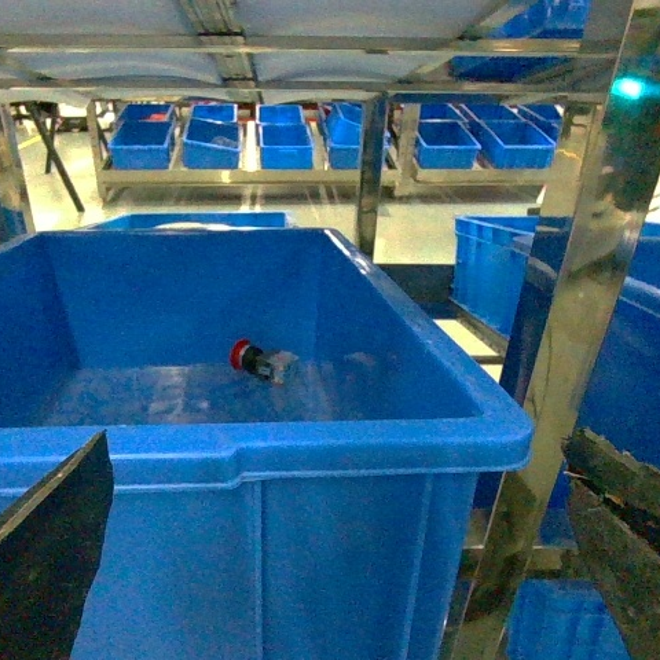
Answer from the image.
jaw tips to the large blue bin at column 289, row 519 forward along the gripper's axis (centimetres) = 7.6
